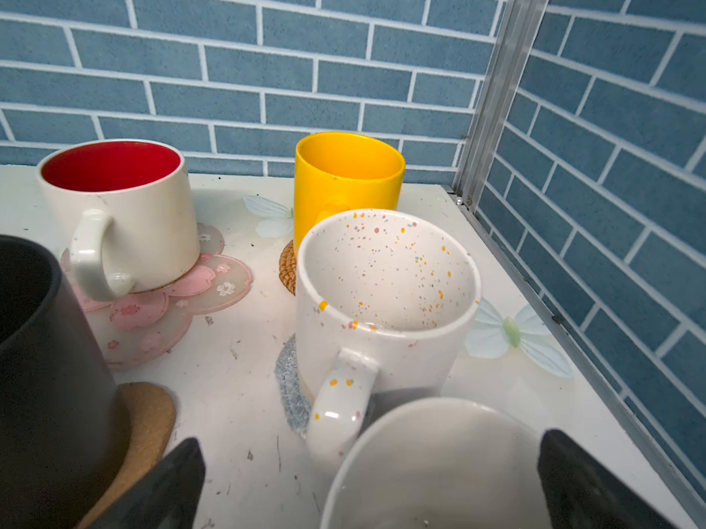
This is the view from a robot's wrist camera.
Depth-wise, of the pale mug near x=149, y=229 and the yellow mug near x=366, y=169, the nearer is the pale mug.
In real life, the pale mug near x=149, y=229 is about 11.2 cm long.
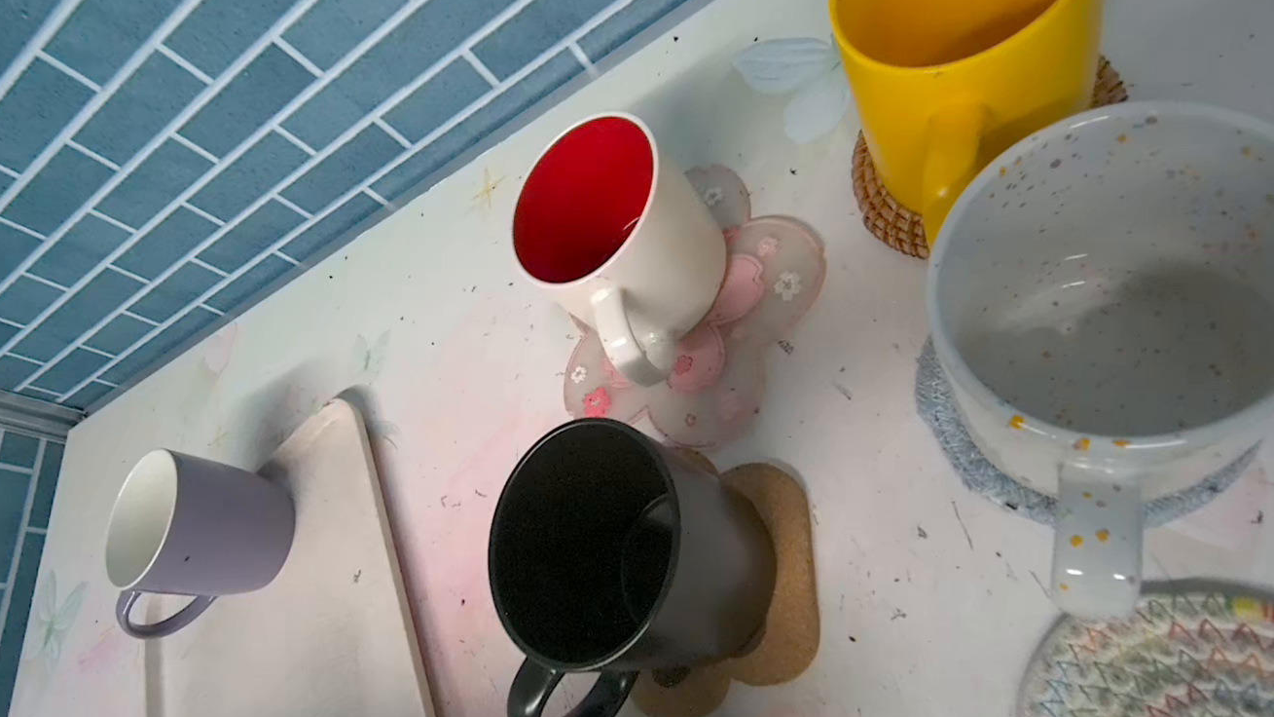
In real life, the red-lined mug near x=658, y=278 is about 11.2 cm long.
